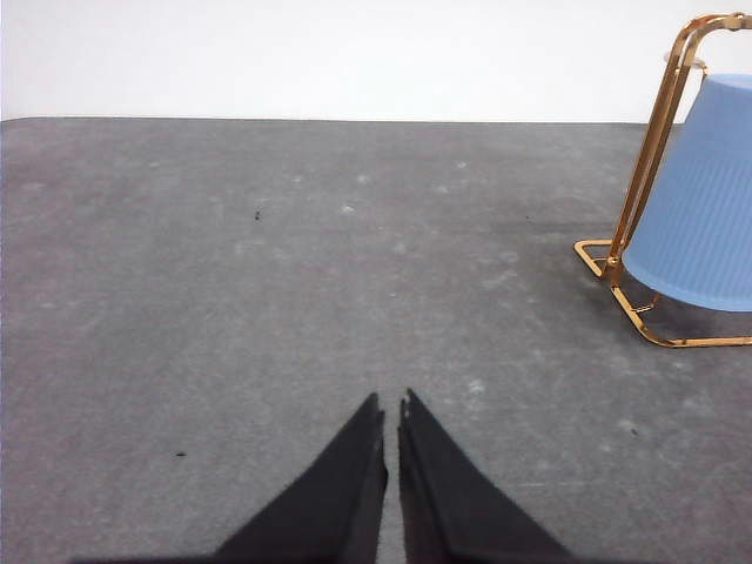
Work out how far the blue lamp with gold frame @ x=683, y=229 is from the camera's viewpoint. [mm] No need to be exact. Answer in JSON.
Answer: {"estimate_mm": 284}
